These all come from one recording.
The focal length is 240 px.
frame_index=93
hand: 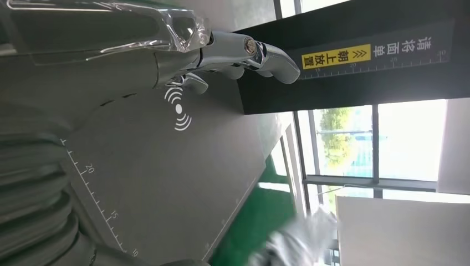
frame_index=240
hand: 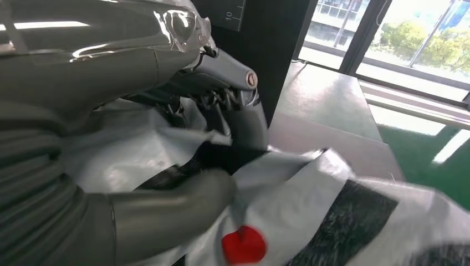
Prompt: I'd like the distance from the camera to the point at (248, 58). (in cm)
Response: Depth: 24.4cm.

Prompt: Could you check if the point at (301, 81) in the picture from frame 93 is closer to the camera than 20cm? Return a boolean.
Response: False

